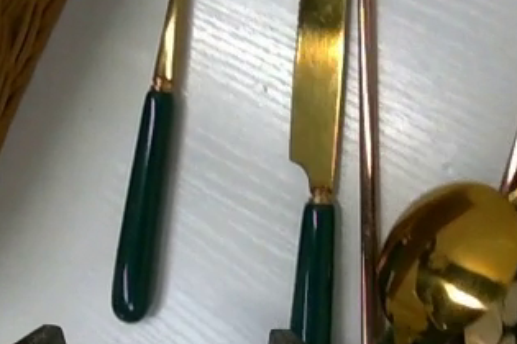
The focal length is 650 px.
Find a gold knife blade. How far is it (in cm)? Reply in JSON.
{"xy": [317, 84], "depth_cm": 20.2}
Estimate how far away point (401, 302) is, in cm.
19.6
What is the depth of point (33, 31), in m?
0.231
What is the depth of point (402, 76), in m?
0.193
